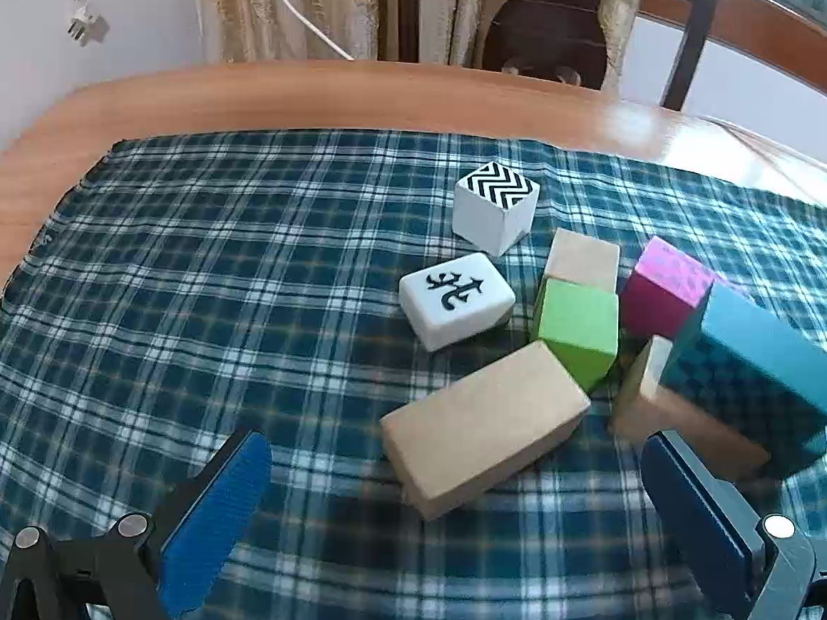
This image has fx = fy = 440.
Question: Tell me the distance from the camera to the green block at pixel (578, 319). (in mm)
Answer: 154 millimeters

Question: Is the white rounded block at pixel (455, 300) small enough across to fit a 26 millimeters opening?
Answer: no

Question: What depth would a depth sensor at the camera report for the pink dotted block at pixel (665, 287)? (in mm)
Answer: 166 millimeters

